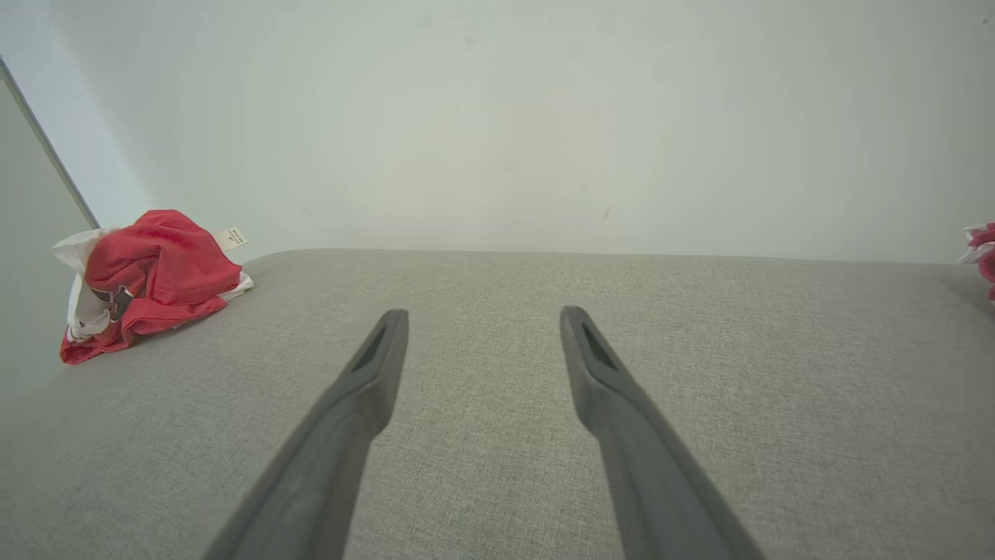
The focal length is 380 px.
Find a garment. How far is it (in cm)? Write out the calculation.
Pixel: (157, 277)
Opposite edges: (127, 227), (160, 331)
Size in the image = √((160 − 127)² + (331 − 227)²) = 109 px
Real size ≈ 11.3 cm
Distance = focal length × real size ÷ size in the image = 380 × 11.3 ÷ 109 = 39.4 cm
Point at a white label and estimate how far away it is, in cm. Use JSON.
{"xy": [229, 238], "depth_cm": 46.0}
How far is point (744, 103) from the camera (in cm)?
43.6
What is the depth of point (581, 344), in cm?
9.6
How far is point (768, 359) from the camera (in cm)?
23.9
